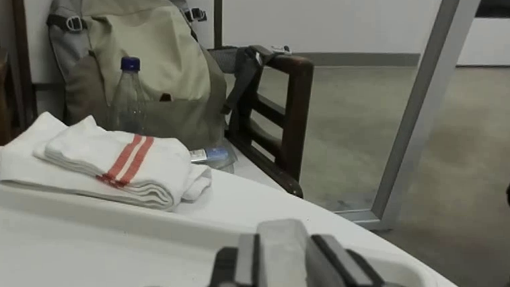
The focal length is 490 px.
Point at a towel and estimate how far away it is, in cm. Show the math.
Location: (116, 166)
Edge pixels: (10, 142), (210, 178)
Size in pixels = √((210 - 10)² + (178 - 142)²) = 203 px
Physical size ≈ 22.1 cm
Distance from the camera = focal length × physical size / size in pixels = 490 × 22.1 / 203 = 53.3 cm
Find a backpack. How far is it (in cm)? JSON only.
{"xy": [122, 14], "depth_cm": 104.6}
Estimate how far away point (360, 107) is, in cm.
267.2
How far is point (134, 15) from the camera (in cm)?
104.6
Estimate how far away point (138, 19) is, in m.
1.038
